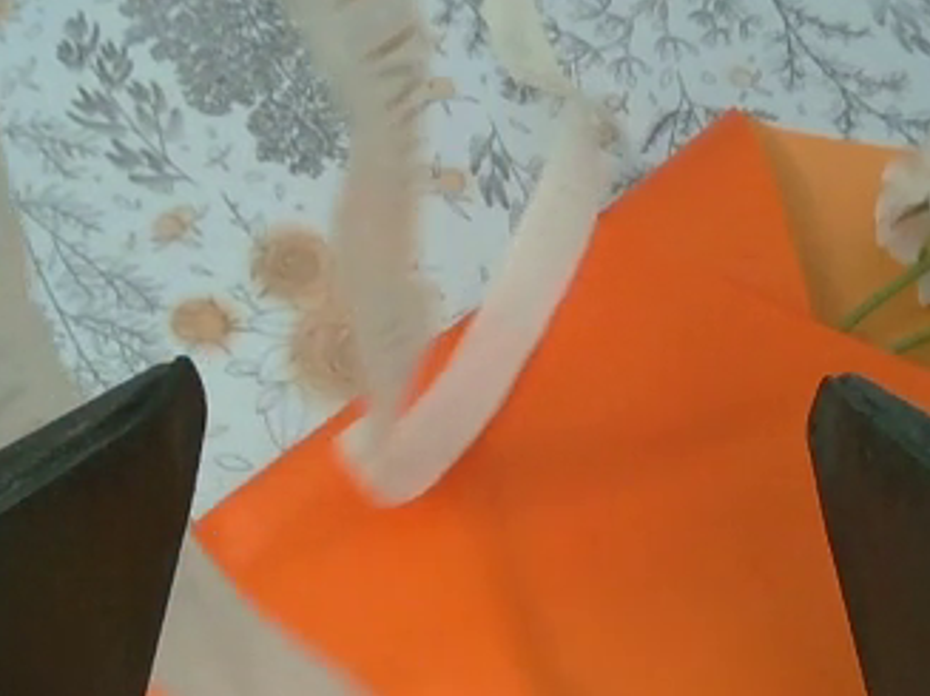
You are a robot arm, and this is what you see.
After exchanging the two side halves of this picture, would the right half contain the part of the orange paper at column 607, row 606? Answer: no
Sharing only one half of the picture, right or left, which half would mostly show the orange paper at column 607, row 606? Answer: right
